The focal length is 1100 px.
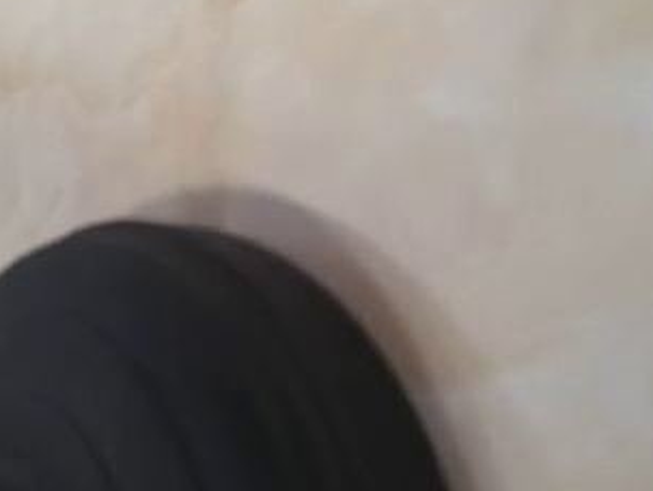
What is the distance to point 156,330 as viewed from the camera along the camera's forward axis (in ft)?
0.366

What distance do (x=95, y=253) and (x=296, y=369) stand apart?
3.5 centimetres

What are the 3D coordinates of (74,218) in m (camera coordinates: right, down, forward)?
(-0.038, -0.004, 0.163)

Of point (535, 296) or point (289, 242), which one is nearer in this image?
point (535, 296)

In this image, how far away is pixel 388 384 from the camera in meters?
0.107

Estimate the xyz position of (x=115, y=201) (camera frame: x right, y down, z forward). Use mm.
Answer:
(-30, -6, 155)

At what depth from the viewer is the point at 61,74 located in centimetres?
17.3

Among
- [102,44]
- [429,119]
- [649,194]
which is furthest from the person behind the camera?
[102,44]

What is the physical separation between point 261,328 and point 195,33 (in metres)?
0.054

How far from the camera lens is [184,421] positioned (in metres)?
0.103

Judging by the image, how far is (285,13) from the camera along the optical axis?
131 mm

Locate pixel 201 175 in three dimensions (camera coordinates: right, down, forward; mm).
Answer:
(-16, -9, 139)

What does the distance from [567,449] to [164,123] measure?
0.254 feet

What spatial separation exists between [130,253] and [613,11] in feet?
0.191

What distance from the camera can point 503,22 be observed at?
0.346 feet

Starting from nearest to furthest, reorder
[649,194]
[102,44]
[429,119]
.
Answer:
[649,194] < [429,119] < [102,44]

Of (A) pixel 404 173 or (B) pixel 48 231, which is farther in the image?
(B) pixel 48 231

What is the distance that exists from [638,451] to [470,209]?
29mm

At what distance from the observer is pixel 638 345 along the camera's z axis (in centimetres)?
8.9

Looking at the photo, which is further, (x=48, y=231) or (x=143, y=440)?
(x=48, y=231)

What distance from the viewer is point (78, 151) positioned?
16.5 cm

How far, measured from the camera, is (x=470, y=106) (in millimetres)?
107
